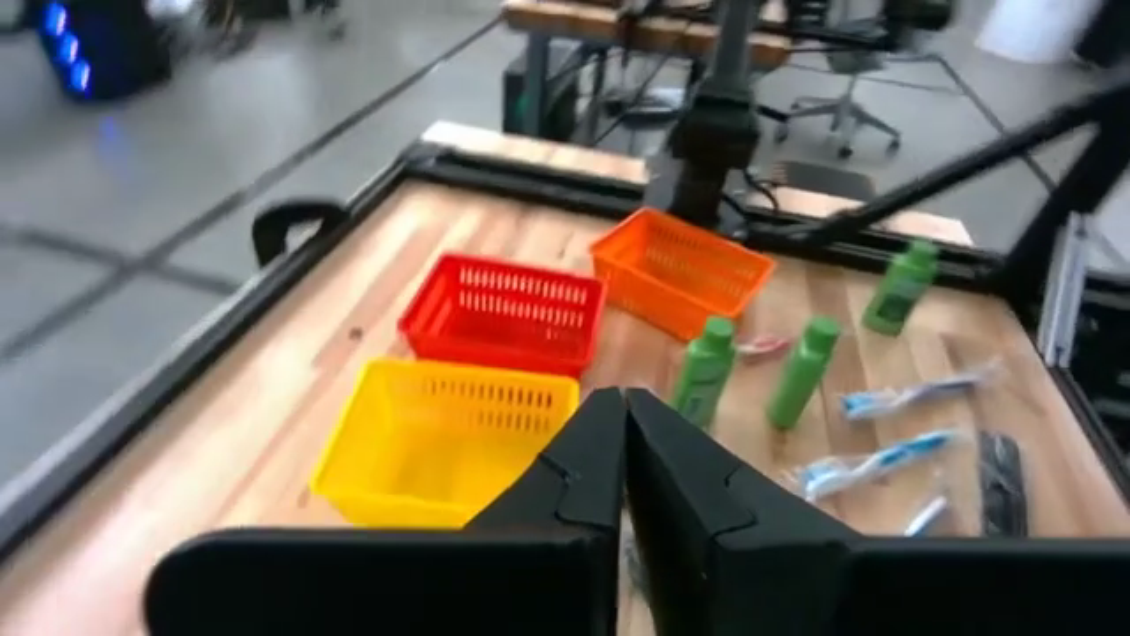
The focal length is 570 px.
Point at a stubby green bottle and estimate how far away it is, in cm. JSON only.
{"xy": [708, 363], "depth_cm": 41.7}
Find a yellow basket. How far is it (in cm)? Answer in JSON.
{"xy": [445, 431], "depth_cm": 42.9}
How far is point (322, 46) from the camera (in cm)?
366.0
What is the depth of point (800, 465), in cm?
43.8
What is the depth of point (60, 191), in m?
2.18
